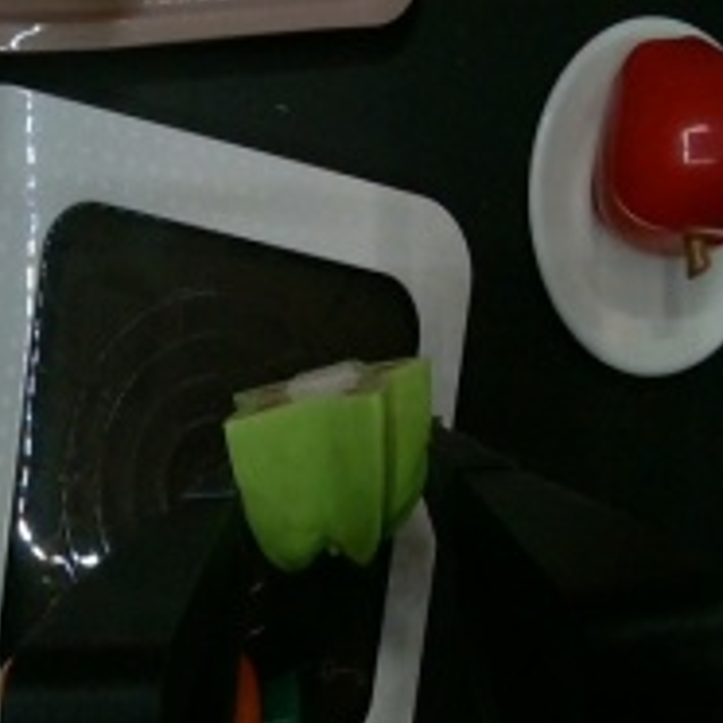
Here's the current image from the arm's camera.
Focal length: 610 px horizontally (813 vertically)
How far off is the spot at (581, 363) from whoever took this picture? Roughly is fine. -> Approx. 228 millimetres
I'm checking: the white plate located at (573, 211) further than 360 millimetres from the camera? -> No
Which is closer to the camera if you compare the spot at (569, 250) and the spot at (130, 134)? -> The spot at (130, 134)
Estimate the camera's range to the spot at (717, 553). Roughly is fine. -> Approx. 242 millimetres
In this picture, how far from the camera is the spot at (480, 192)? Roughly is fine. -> Approx. 222 millimetres
